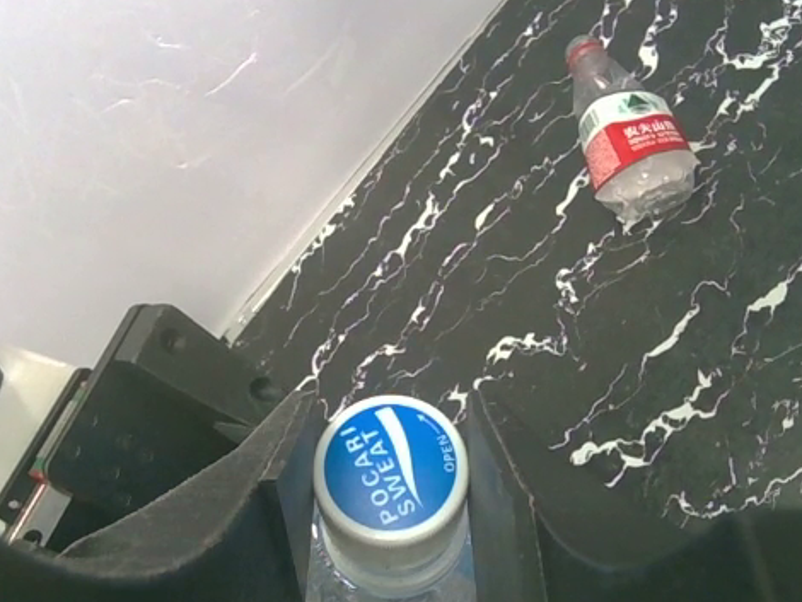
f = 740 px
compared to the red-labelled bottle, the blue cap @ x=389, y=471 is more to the left in this shot.
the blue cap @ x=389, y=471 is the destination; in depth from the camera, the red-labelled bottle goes closer
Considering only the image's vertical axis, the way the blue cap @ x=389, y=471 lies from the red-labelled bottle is down.
